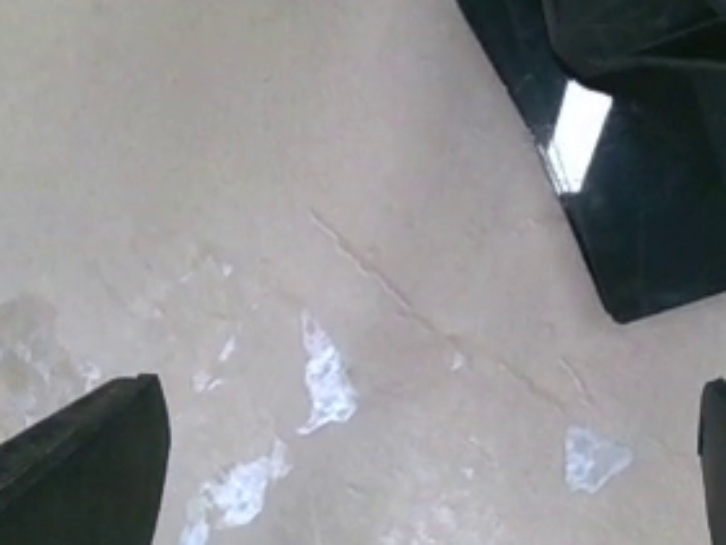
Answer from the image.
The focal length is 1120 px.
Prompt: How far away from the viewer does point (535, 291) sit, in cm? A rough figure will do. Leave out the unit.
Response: 28

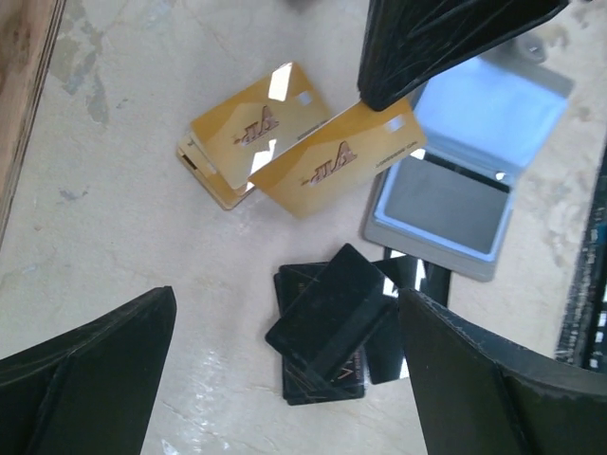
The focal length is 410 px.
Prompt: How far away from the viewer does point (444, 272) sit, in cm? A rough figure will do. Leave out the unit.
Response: 30

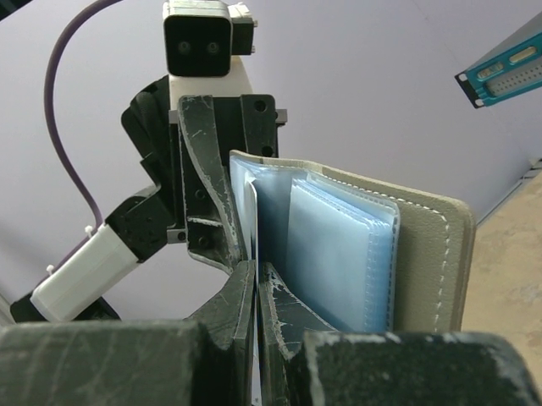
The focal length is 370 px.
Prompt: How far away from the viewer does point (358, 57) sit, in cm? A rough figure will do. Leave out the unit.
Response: 77

